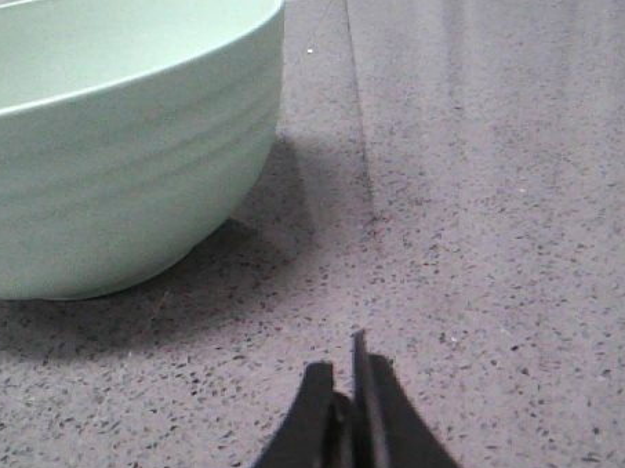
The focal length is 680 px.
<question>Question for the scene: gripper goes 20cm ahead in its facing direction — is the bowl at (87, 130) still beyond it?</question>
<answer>No</answer>
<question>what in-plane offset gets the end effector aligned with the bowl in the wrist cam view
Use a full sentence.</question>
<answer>Relative to where the gripper currently aims, the bowl lies 7.6cm to the left and 2.7cm up.</answer>
